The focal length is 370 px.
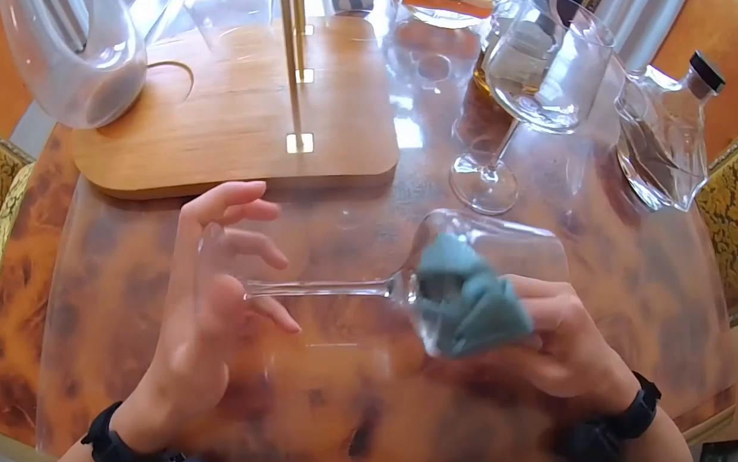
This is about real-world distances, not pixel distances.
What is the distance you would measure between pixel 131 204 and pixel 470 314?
1.141 feet

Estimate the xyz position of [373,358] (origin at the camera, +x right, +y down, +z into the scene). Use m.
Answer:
(0.005, 0.103, 0.285)

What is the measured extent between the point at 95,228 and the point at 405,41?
0.50 m

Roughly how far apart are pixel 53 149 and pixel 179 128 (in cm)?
22.9

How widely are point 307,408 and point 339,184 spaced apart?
0.680ft

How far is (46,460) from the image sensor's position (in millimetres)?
193

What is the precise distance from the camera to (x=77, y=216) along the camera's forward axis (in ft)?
1.05

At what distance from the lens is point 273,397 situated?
0.27m

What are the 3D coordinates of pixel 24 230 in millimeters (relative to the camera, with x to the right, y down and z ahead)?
(-427, -16, 306)

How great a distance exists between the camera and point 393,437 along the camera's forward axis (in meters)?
0.26

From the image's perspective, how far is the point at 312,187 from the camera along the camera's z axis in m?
0.35

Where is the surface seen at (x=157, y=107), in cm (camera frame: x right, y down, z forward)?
(-24.3, -15.4, 36.4)

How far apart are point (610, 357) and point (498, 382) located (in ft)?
0.33

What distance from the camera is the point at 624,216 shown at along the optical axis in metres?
0.37

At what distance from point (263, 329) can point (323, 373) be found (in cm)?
6.3

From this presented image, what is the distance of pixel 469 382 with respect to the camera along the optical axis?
27.7 cm

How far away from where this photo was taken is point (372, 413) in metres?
0.27

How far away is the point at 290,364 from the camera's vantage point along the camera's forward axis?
0.919ft
